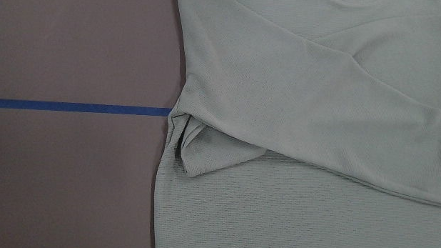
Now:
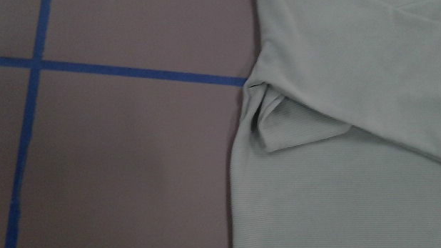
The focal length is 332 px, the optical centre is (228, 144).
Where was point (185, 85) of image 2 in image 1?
[111, 117]
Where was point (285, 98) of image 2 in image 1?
[206, 126]
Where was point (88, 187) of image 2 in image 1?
[15, 217]
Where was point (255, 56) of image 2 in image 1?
[178, 87]
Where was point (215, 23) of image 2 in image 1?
[141, 58]
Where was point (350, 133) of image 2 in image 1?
[266, 156]
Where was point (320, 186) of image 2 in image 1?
[238, 206]
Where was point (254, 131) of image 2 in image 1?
[178, 157]
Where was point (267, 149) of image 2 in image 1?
[188, 174]
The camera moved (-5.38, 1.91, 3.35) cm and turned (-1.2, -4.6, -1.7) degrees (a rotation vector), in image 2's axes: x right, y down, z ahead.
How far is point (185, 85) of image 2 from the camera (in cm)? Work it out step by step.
In image 1: (111, 117)
Lens distortion: small
With the camera's turn undone = (111, 117) rotated by (1.2, 4.6, 1.7) degrees = (141, 108)
Shift in x = 141 - 185 = -44 px
Pixels from centre = 141 - 228 = -87 px
Depth = (focal length * move right - pixels from centre * move ahead) / shift = (332 * (-5.38) - (-87) * 3.35) / (-44) = (-1786.16 - (-291.45)) / (-44) = -1494.71 / (-44) = 34.0 cm
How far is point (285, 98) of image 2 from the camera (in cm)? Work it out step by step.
In image 1: (206, 126)
Lens distortion: small
With the camera's turn undone = (206, 126) rotated by (1.2, 4.6, 1.7) degrees = (233, 119)
Shift in x = 233 - 285 = -52 px
Pixels from centre = 233 - 228 = 5 px
Depth = (focal length * move right - pixels from centre * move ahead) / shift = (332 * (-5.38) - 5 * 3.35) / (-52) = (-1786.16 - 16.75) / (-52) = -1802.91 / (-52) = 34.7 cm
